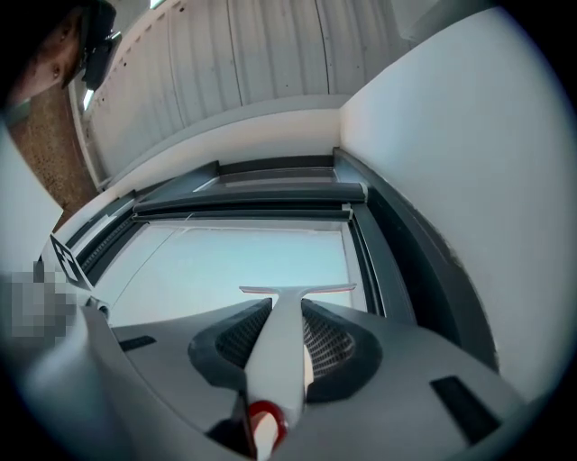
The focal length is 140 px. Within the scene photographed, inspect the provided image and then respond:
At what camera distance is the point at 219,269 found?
260 mm

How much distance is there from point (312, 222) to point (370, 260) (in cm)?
17.5

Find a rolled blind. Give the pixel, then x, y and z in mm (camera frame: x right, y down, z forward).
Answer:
(253, 194), at (-69, -82, 275)

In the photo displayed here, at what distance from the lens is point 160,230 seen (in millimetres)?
421

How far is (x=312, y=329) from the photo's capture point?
8.7cm

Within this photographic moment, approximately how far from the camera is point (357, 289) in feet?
0.526

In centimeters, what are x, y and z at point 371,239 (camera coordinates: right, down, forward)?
(11.3, 0.8, 16.5)

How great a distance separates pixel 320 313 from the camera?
0.081 m

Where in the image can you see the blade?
(297, 290)

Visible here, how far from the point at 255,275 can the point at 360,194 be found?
0.247m

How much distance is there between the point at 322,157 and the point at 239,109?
0.722 m

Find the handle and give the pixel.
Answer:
(280, 350)

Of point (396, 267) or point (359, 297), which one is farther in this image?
point (359, 297)

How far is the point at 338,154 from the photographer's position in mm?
597

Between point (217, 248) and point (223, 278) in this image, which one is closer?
point (223, 278)

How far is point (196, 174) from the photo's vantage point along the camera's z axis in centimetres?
77.1

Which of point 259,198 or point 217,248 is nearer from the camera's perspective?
point 259,198

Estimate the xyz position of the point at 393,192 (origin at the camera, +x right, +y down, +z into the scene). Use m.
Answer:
(0.190, -0.073, 0.202)

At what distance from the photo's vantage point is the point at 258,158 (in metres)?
0.905

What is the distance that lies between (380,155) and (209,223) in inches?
19.01
